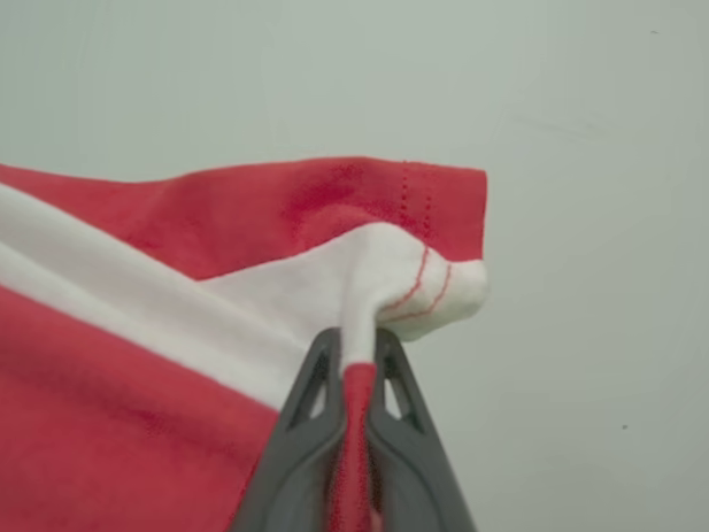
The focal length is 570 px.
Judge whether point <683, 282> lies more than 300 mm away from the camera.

yep

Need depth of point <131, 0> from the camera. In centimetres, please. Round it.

65 cm

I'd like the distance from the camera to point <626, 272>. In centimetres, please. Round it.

56 cm

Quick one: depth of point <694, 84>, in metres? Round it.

0.49 m

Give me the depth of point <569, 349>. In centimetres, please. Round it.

59 cm

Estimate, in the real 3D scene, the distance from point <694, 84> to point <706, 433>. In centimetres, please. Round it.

35 cm

